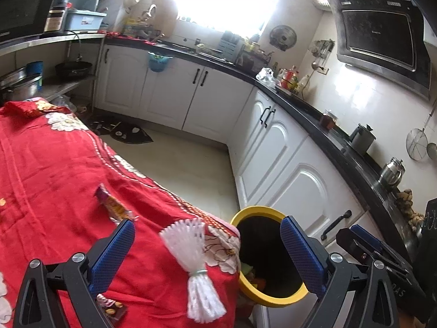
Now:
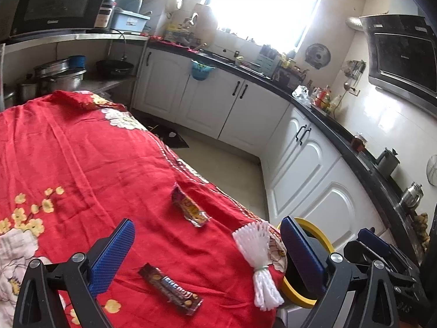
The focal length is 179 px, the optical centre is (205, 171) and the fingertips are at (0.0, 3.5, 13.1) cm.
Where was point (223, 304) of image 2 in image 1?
[152, 314]
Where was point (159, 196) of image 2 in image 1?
[86, 197]
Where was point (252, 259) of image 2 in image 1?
[184, 263]
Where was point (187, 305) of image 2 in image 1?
[110, 314]
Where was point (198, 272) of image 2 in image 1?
[122, 278]
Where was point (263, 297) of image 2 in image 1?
[196, 308]
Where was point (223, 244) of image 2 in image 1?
[152, 245]
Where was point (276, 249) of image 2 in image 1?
[221, 248]
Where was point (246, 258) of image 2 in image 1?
[178, 261]
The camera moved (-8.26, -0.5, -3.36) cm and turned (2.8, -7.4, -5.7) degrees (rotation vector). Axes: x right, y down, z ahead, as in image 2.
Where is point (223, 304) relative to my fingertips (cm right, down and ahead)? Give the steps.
Same point in image 1: (152, 314)
Lens distortion: too large to triangulate
Depth by eye ~ 18.9 cm
Right of the camera ~ 2.3 cm
Down from the camera ~ 17.6 cm
Offset = (right, down, depth) - fingertips = (2.3, 17.6, 18.9) - (0.0, 3.5, 13.1) = (2.3, 14.1, 5.8) cm
Between the fingers? no
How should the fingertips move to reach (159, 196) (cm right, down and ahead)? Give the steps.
Same point in image 1: (86, 197)
Lens distortion: too large to triangulate
Depth by eye ~ 28.6 cm
Right of the camera ~ -7.6 cm
Down from the camera ~ 4.0 cm
Offset = (right, down, depth) - fingertips = (-7.6, 4.0, 28.6) - (0.0, 3.5, 13.1) = (-7.6, 0.5, 15.5) cm
Between the fingers? no
